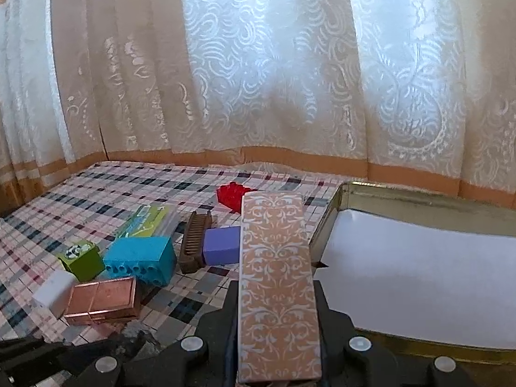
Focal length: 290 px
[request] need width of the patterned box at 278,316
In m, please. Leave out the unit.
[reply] 0.024
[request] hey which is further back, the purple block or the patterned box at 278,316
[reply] purple block
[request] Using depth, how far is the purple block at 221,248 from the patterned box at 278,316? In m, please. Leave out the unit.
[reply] 0.190
